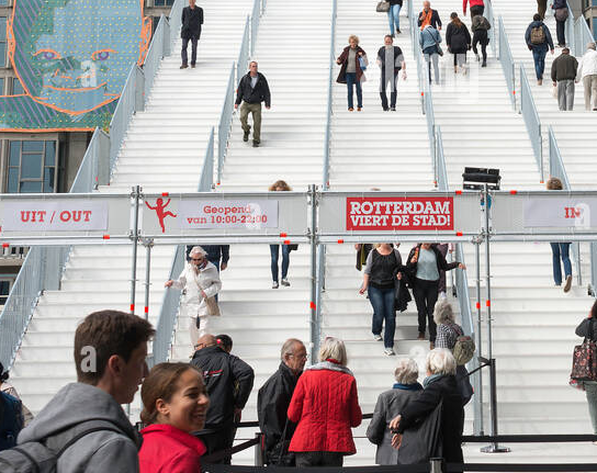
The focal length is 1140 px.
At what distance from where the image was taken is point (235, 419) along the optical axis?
31.7ft

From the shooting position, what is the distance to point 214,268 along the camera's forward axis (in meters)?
15.1

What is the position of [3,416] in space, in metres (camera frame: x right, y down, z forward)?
(-1.74, 1.06, 7.18)

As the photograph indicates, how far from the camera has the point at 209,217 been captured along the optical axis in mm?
13672

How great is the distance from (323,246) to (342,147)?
5.90 meters

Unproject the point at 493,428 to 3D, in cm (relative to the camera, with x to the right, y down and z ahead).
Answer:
(215, 212, 1272)

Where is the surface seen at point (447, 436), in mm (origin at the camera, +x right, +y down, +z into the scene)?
(1014, 1351, 7853)

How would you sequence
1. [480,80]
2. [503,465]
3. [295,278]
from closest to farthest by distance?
[503,465], [295,278], [480,80]

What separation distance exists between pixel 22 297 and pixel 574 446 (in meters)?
7.41

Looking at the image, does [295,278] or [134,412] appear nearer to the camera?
[134,412]

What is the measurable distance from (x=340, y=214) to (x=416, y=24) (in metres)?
13.0

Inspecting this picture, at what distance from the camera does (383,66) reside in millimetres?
21105

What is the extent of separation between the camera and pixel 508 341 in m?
14.9

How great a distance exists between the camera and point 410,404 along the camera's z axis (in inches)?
305

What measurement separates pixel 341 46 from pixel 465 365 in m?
13.5

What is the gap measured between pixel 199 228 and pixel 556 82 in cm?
1000

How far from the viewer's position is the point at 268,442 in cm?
911

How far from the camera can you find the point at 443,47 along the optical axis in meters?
24.7

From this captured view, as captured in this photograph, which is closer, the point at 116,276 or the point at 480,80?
the point at 116,276

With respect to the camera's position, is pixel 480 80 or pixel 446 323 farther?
pixel 480 80

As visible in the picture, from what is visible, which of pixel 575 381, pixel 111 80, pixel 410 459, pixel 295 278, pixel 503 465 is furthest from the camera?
pixel 111 80

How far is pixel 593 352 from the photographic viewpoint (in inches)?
484

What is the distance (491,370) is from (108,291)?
632 cm
